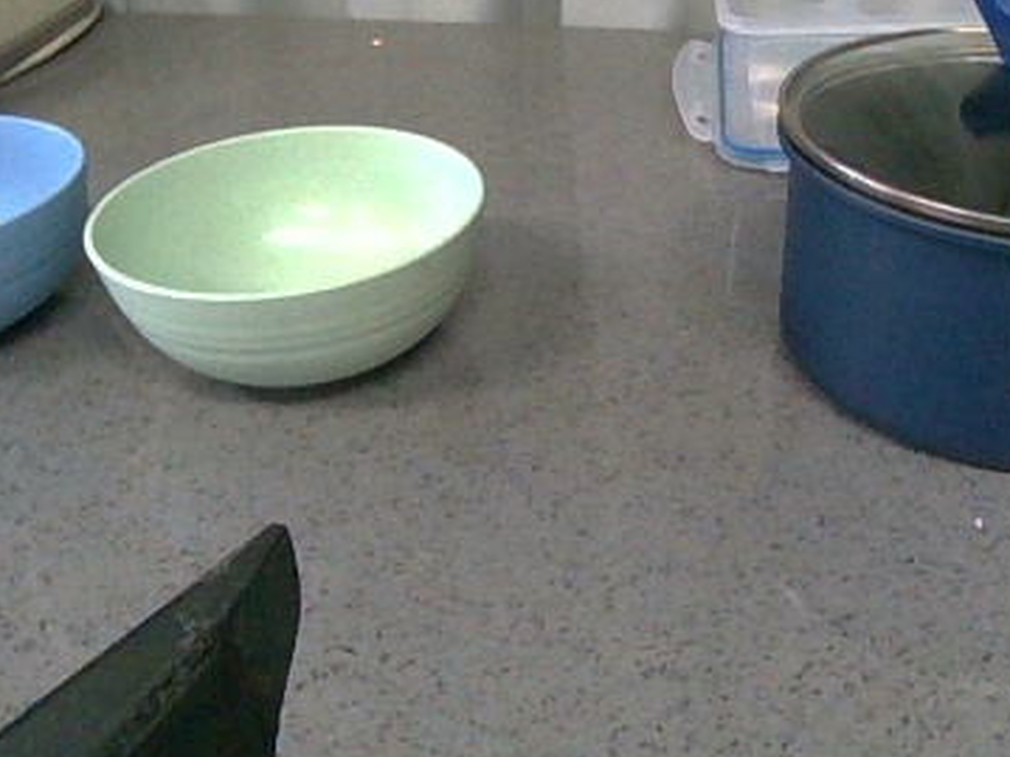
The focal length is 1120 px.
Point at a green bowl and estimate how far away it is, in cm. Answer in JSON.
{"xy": [291, 257], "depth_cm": 43.0}
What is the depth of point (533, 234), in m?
0.481
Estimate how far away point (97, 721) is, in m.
0.073
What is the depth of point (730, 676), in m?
0.275
